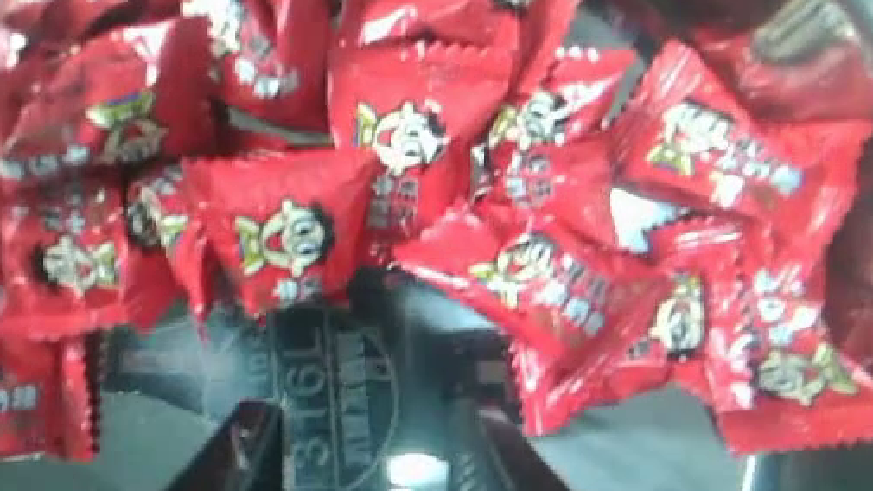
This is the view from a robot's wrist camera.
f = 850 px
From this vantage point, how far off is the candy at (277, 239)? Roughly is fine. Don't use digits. Fourteen centimetres
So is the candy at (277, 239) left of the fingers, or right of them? Left
